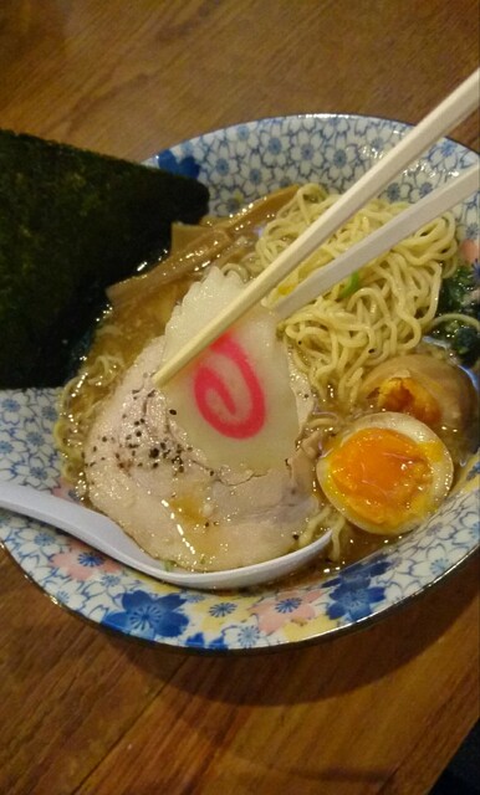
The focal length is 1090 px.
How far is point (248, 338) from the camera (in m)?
0.34
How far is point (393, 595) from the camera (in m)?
0.31
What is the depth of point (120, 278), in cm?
42.8
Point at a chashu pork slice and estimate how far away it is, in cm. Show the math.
Pixel: (187, 485)
Opposite edges: (95, 422), (286, 552)
Span in pixels = sqrt((286 - 95)**2 + (552 - 422)**2) = 231 px
Actual span ~ 8.1 cm
Depth = focal length * actual span / span in pixels = 1090 * 8.1 / 231 = 38.2 cm
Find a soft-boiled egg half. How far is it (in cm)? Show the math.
Pixel: (386, 472)
Opposite edges: (317, 476), (453, 468)
Span in pixels = sqrt((453 - 317)**2 + (476 - 468)**2) = 136 px
Actual span ~ 4.4 cm
Depth = focal length * actual span / span in pixels = 1090 * 4.4 / 136 = 35.3 cm
